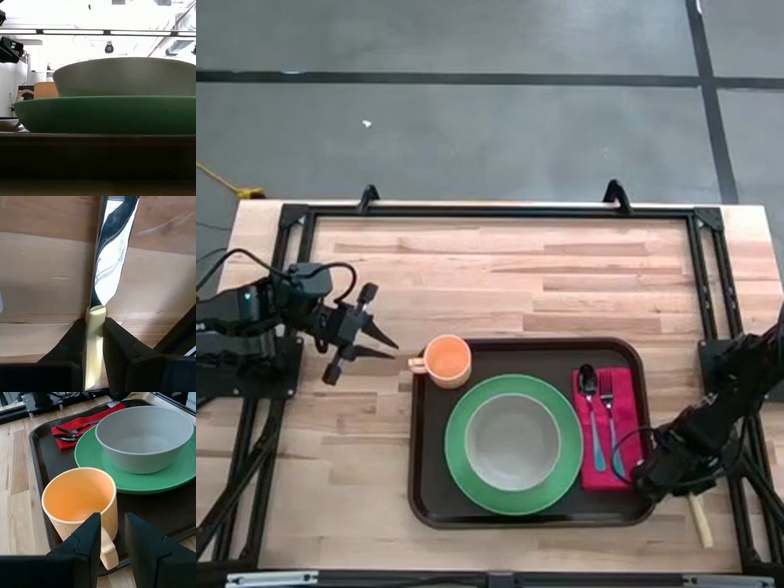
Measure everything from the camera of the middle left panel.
How far away from the viewer does the knife at x=113, y=245 sit? [centimeters] Reply in plain English. -> Around 7.2 cm.
From the camera, how far is the surface at x=190, y=322? [centimeters] Reply in plain English. -> 13.4 cm or so.
Tell me how far it is between the knife at x=113, y=245 and the surface at x=33, y=340. [centimeters] Reply in plain English. -> Roughly 6.9 cm.
More than 4 cm between the camera and the surface at x=92, y=339? -> yes
What distance separates the surface at x=21, y=249 from the surface at x=92, y=339? [centimeters] Reply in plain English. -> It's about 6.2 cm.
Between the surface at x=33, y=340 and the surface at x=128, y=234, what's closest to the camera? Reply in plain English. -> I'd say the surface at x=128, y=234.
Can you tell me whether the surface at x=19, y=230 or the surface at x=184, y=234 is closer to the camera? Reply in plain English. -> It looks like the surface at x=19, y=230 is nearer.
depth of the surface at x=21, y=249
[centimeters] Reply in plain English. -> Around 6.4 cm.
